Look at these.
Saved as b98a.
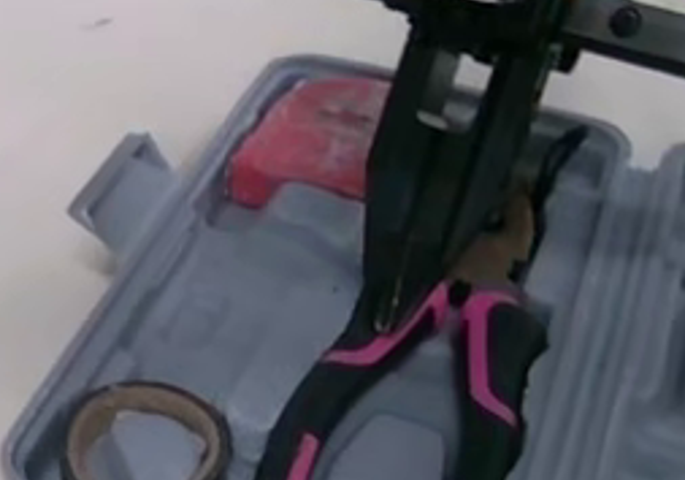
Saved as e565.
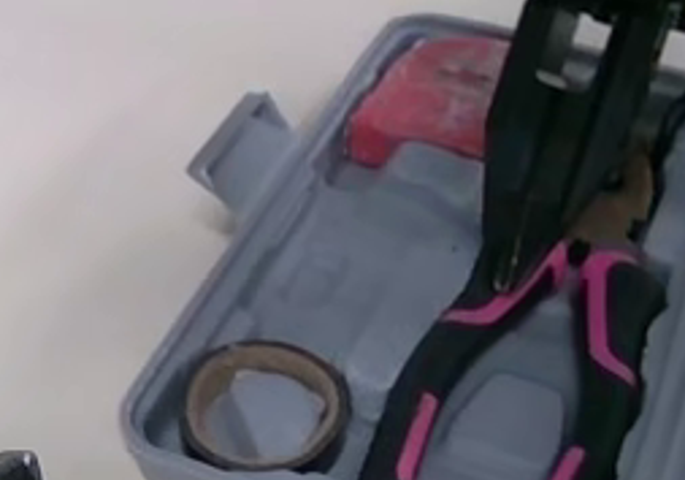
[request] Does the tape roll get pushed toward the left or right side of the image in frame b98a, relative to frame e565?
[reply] Left
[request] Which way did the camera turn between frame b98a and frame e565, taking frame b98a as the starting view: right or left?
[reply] Left
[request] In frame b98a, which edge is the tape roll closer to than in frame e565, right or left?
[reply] Left
